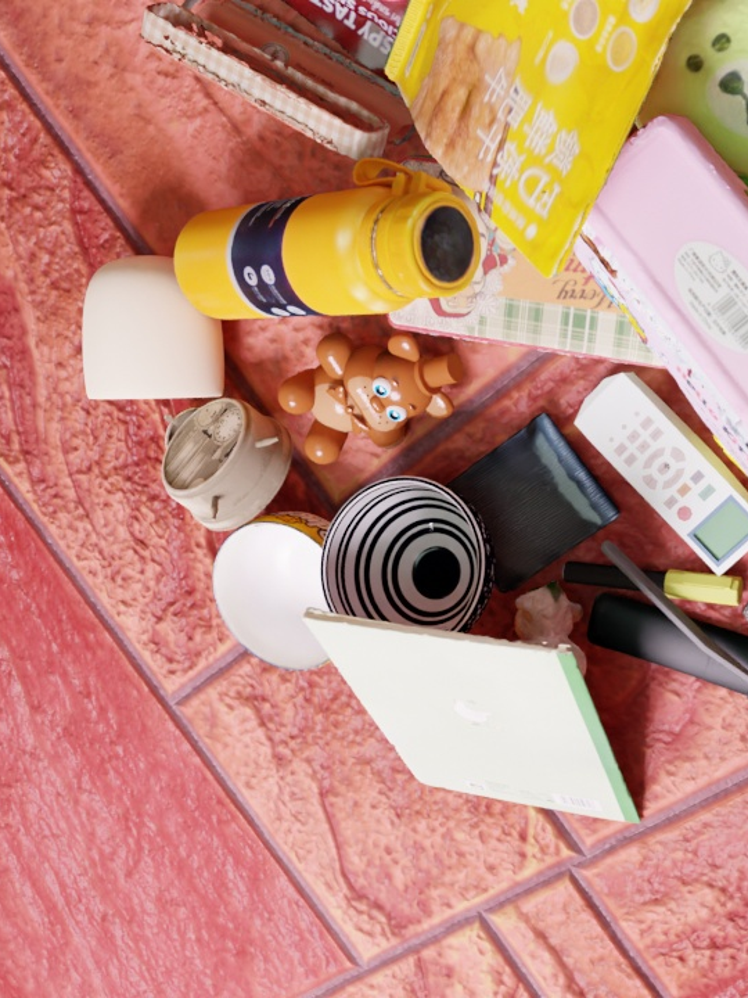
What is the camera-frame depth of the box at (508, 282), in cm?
80.4
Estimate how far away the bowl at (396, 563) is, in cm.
86.7
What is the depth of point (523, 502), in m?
0.863
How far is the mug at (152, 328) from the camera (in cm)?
91.5
